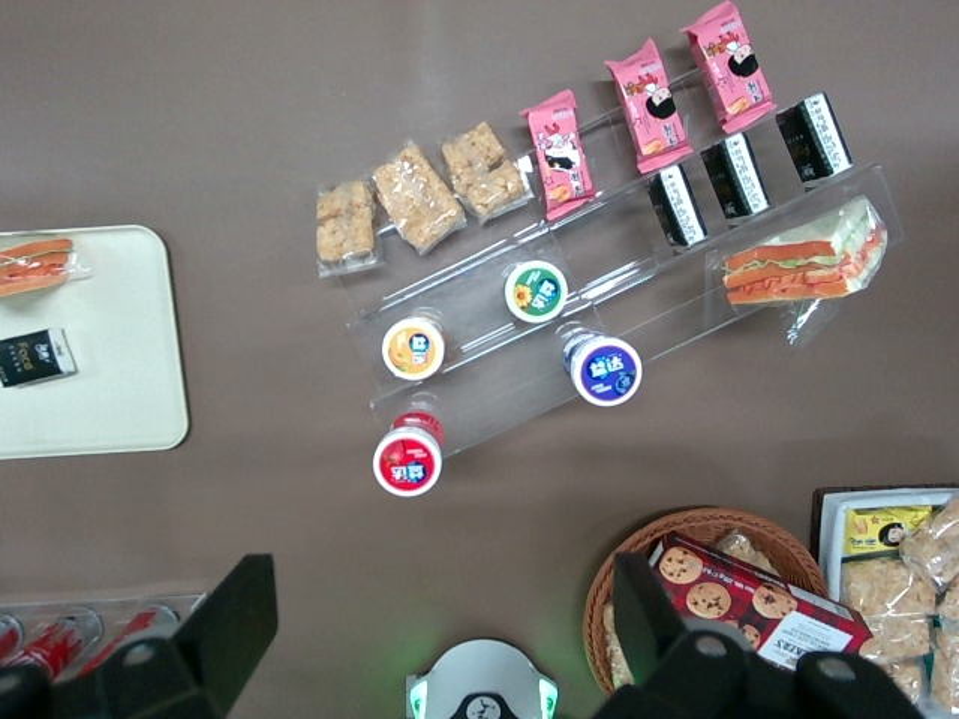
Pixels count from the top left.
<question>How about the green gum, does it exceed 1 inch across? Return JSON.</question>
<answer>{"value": true}</answer>
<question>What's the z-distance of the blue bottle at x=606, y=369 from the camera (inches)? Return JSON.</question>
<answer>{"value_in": 18.1}</answer>
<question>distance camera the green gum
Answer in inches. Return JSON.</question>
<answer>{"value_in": 20.2}</answer>
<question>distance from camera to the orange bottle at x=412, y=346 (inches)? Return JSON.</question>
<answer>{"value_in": 20.4}</answer>
